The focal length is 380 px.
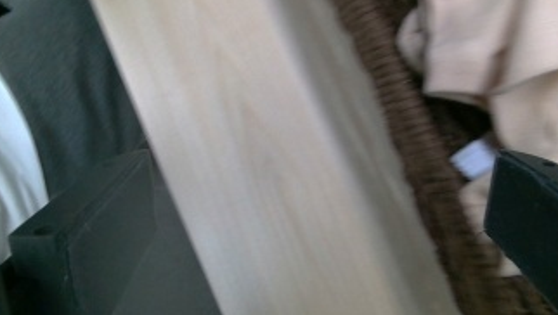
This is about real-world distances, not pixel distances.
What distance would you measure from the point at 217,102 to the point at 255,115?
0.092 ft

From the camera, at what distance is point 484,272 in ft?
0.645

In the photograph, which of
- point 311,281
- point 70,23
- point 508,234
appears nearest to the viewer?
point 508,234

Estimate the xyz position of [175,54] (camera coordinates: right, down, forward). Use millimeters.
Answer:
(-71, -71, 259)

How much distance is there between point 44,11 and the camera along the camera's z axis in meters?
0.350

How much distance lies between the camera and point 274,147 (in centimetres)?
24.8

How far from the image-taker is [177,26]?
0.845ft

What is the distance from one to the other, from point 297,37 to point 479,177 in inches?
5.45

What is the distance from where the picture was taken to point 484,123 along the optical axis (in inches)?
8.44

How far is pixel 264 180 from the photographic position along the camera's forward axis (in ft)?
0.823

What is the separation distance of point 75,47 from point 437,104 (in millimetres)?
313

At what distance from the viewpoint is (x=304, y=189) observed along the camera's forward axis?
0.246 meters

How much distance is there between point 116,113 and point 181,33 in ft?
0.492

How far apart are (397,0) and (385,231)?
0.468 ft

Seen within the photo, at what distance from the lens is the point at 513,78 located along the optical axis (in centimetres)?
17.6

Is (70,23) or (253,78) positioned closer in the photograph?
(253,78)

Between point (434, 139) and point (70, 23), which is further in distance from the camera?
point (70, 23)

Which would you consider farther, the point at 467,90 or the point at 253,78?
the point at 253,78

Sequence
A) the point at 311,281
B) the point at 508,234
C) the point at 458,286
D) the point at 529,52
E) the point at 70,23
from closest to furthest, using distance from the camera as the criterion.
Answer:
1. the point at 508,234
2. the point at 529,52
3. the point at 458,286
4. the point at 311,281
5. the point at 70,23

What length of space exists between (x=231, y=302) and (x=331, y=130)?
0.134 meters

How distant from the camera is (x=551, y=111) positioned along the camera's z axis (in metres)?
0.197

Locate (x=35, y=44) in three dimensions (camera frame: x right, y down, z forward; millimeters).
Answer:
(-223, -104, 343)

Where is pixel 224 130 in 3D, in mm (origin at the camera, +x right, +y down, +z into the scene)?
(-37, -18, 255)
